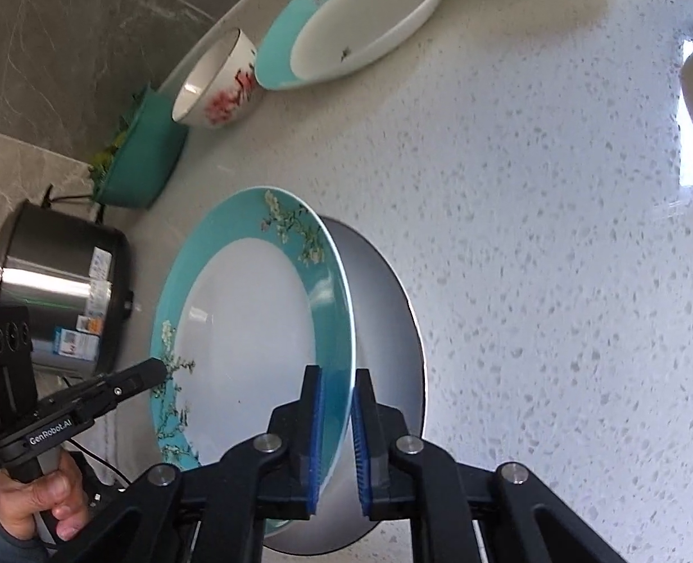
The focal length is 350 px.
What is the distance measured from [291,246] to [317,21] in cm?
25.5

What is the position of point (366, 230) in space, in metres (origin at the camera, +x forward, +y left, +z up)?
(0.177, -0.010, 0.026)

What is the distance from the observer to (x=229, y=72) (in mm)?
245

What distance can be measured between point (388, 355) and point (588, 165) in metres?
0.12

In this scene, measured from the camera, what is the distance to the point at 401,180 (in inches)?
6.69

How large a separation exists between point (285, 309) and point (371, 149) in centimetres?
10.2

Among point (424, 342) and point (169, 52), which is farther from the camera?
point (169, 52)

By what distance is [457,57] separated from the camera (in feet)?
0.53

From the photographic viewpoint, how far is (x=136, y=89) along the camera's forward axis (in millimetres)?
427

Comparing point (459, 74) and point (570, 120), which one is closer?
point (570, 120)

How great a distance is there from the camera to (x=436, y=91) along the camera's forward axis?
0.543ft

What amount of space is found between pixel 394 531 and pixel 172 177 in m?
0.46

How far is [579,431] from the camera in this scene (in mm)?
94

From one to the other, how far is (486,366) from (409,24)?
0.640 ft

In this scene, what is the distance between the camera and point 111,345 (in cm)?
39.6

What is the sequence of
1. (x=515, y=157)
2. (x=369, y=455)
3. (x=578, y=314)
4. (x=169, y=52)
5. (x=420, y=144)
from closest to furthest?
(x=369, y=455) < (x=578, y=314) < (x=515, y=157) < (x=420, y=144) < (x=169, y=52)

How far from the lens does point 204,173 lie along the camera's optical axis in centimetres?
33.4

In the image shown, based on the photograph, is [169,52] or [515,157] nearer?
[515,157]

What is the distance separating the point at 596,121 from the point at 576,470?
0.14 meters

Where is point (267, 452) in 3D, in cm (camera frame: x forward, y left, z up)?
(7.3, 1.9, -4.1)

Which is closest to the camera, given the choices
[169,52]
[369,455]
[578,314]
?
[369,455]

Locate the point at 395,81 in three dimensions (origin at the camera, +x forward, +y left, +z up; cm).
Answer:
(18.7, -3.2, 12.5)

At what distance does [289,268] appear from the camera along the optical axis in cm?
17.4
